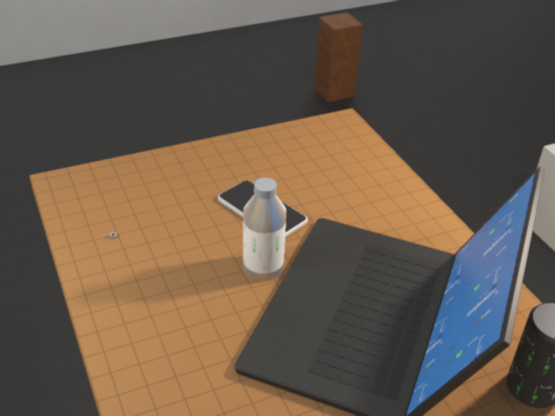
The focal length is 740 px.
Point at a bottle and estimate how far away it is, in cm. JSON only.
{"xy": [264, 232], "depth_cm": 99.8}
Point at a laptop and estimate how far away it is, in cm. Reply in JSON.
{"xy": [393, 313], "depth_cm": 99.7}
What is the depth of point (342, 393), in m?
0.892
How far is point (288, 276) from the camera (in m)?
1.048
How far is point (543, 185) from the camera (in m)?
2.538
